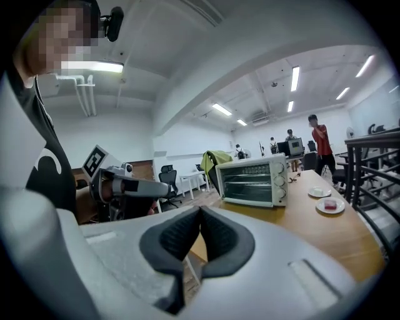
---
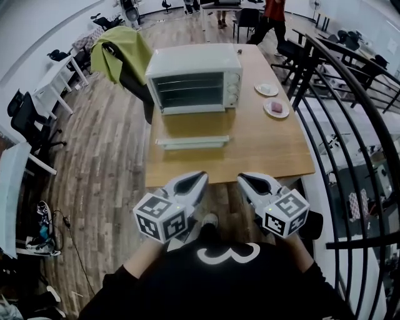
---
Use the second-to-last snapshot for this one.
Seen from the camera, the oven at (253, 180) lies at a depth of 0.52 m.
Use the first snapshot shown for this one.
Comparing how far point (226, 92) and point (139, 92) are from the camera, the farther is point (226, 92).
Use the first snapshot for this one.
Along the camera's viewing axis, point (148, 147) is 2.66 m out.
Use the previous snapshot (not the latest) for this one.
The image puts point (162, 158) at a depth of 2.90 m.
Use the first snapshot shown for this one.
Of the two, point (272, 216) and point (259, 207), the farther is point (259, 207).
